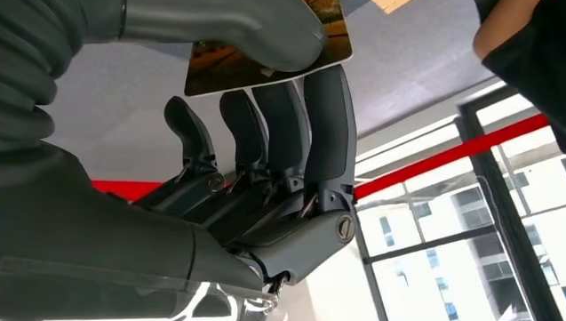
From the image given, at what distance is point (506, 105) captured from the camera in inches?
94.28

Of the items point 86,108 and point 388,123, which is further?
point 388,123

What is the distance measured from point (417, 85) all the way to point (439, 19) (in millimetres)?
568

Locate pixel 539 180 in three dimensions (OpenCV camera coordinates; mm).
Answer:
(1595, 127, 2305)

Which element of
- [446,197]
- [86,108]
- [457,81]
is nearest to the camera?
[86,108]

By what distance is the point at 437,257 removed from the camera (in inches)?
105.32

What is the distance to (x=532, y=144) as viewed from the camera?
2.355m

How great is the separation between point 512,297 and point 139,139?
7.998ft

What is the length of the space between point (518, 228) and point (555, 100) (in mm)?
1878

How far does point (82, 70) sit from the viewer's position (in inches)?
58.70

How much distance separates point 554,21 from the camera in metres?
0.610

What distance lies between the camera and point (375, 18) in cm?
149.5

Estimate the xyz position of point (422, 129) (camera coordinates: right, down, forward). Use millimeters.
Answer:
(908, -203, 2450)

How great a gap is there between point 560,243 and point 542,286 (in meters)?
0.294

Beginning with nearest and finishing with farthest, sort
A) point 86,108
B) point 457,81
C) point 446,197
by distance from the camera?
1. point 86,108
2. point 457,81
3. point 446,197

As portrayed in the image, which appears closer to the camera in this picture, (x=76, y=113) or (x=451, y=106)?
(x=76, y=113)

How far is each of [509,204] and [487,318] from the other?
0.779 m

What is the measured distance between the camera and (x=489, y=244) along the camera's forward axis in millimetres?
2481

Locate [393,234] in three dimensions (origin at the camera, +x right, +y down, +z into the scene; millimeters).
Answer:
(845, 563, 2913)

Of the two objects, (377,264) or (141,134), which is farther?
(377,264)

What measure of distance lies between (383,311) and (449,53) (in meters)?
1.862

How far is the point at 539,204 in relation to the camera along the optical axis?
2.279 metres

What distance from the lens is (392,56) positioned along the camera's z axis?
5.855 ft
